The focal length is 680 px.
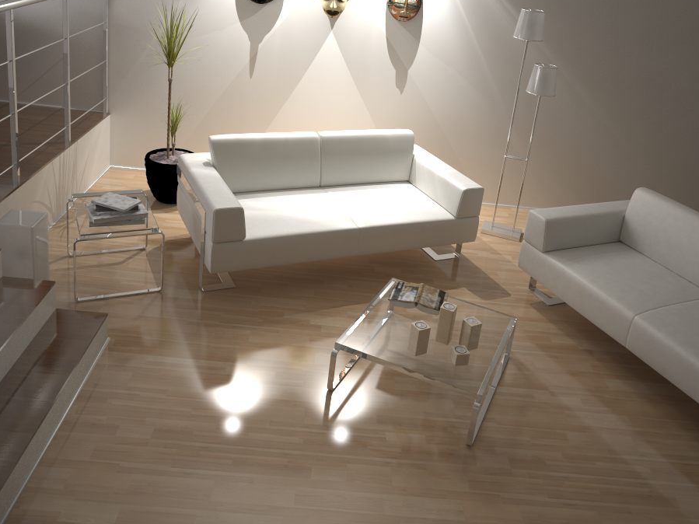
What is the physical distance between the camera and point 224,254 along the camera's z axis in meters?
3.76

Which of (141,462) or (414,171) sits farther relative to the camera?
(414,171)

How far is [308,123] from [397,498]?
3236 mm

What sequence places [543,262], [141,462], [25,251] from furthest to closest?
[543,262] → [25,251] → [141,462]

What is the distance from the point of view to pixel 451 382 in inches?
121

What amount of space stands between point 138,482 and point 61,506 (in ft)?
0.88

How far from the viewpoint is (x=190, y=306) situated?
12.6 ft

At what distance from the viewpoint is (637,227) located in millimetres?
4147

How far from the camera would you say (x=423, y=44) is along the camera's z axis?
16.5ft

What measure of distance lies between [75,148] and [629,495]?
389 cm

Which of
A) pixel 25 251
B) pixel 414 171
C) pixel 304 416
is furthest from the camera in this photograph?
pixel 414 171

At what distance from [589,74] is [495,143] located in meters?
0.90

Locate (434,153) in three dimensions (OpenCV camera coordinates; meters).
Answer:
(0.69, -0.87, 5.45)

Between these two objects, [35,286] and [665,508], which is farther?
[35,286]

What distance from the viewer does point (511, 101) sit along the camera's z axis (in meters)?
5.24

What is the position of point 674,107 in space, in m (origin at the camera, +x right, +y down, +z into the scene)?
(2.59, -1.21, 5.27)

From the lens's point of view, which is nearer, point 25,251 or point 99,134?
point 25,251

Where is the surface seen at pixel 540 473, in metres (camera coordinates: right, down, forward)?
(0.80, 0.87, 3.04)

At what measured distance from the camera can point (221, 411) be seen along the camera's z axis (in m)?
3.15

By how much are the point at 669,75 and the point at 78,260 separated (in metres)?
4.48

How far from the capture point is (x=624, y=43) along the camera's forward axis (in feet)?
16.5

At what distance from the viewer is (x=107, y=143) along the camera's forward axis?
5.35 m

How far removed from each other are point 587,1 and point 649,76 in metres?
0.80
